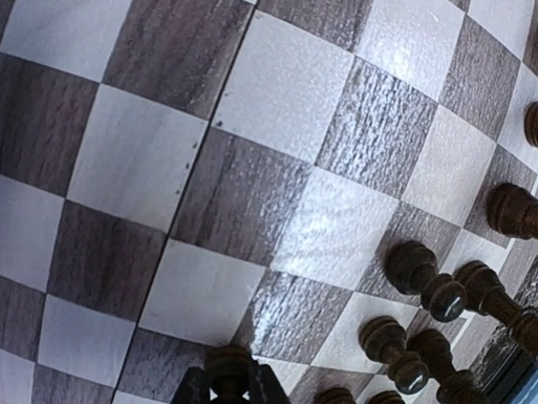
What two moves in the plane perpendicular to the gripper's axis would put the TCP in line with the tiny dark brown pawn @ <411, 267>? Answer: Move the gripper 2.0 inches right and 1.1 inches up.
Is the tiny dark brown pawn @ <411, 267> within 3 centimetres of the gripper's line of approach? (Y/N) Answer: N
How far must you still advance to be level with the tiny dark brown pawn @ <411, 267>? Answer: It's 0.5 inches.
